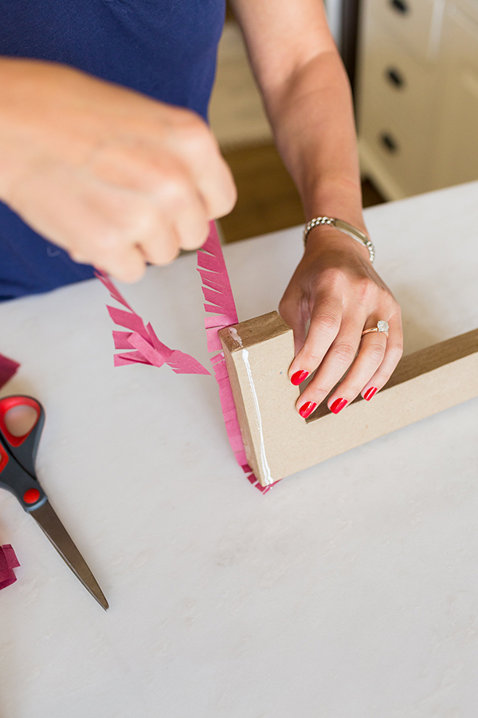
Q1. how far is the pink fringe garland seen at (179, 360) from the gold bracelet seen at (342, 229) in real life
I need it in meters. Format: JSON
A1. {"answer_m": 0.233}

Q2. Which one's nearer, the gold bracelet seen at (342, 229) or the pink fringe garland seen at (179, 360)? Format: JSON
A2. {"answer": "pink fringe garland"}

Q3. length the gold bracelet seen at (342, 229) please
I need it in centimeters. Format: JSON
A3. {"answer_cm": 6.6}

